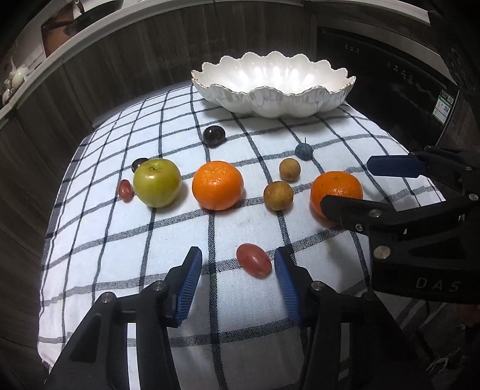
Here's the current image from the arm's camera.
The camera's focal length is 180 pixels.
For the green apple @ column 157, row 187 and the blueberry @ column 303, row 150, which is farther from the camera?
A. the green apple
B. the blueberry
B
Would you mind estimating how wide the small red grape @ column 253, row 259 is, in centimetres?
2.0 centimetres
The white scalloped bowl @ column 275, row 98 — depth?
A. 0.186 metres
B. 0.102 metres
A
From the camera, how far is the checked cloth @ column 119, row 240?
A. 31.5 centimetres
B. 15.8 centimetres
B
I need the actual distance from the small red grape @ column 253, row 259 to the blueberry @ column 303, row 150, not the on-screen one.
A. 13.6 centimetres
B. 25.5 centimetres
A
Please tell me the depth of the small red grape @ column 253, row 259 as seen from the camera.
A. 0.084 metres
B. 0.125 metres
B
